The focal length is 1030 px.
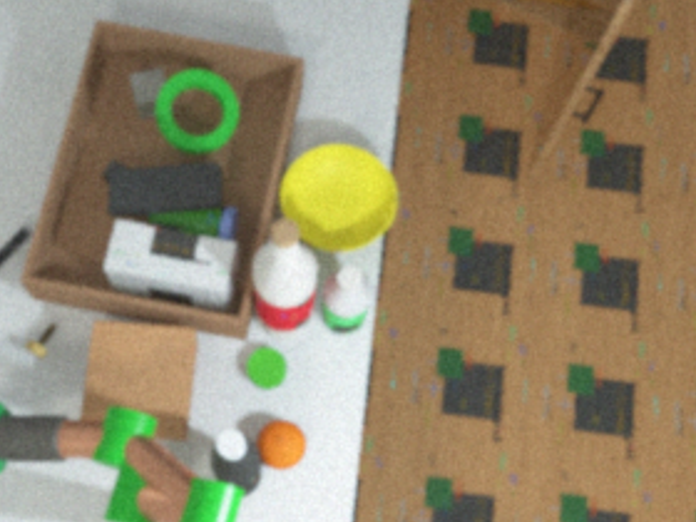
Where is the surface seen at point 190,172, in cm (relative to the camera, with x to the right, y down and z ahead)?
(-21.5, -11.9, 140.5)

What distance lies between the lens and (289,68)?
58.53 inches

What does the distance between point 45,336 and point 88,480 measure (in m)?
0.20

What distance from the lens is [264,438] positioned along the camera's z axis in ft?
4.27

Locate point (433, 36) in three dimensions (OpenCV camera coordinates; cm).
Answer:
(19.6, -51.6, 244.0)

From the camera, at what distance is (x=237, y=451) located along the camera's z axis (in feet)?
3.67

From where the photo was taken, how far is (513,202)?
2.31m

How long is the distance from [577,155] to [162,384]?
1.35 meters

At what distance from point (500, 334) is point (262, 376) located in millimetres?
943

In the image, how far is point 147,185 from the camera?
1398 millimetres

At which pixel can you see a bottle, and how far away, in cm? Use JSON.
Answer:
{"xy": [346, 302], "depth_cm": 129.6}

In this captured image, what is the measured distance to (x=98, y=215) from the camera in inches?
57.01

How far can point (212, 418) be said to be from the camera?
136.0 cm

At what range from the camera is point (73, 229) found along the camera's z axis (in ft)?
4.72
